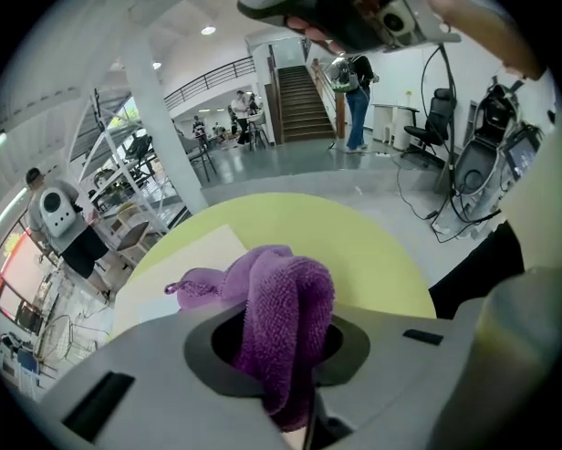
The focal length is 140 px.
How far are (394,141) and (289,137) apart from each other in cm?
208.1

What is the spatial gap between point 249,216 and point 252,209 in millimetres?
27

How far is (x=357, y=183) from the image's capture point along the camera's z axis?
142.1 centimetres

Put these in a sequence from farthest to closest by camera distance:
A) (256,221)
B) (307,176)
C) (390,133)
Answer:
(390,133) > (307,176) > (256,221)

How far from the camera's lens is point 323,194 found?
1.560m

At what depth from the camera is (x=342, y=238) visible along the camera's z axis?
0.234 m

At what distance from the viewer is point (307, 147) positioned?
2191mm

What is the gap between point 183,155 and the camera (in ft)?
4.404

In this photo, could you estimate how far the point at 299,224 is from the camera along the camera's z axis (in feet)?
0.911

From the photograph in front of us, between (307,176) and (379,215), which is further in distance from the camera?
(307,176)

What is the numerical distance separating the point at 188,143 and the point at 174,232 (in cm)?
173.4

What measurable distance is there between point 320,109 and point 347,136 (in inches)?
44.97

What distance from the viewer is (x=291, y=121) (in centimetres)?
281.7

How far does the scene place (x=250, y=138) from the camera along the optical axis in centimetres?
265.8

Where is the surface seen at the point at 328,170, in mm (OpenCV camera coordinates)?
(524, -598, 1398)

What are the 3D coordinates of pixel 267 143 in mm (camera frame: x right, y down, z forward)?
(-296, -1860, 2854)

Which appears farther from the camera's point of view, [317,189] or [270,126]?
[270,126]

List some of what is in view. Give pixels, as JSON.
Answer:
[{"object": "cloth", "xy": [286, 308]}, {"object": "board", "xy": [185, 265]}]
